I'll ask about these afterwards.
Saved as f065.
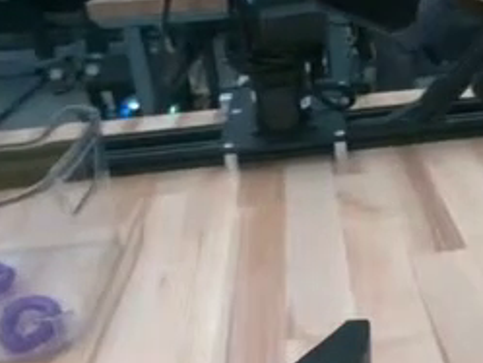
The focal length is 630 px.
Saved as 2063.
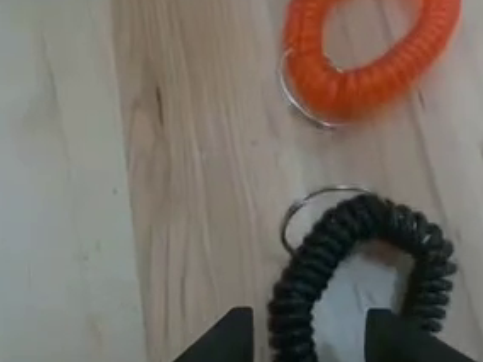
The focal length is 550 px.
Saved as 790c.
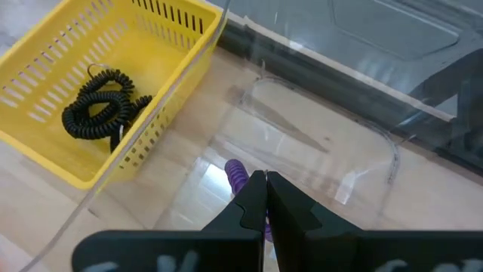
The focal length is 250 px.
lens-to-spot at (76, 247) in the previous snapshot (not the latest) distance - 0.130 meters
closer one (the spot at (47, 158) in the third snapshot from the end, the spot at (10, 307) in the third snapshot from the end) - the spot at (10, 307) in the third snapshot from the end
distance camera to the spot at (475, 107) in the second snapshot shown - 0.149 meters
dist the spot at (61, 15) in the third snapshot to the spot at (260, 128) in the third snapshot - 0.175 meters
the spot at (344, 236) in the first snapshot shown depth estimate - 0.481 meters
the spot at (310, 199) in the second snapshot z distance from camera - 0.137 meters
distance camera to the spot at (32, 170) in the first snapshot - 0.689 meters
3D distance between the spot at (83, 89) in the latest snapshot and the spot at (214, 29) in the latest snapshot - 0.122 meters
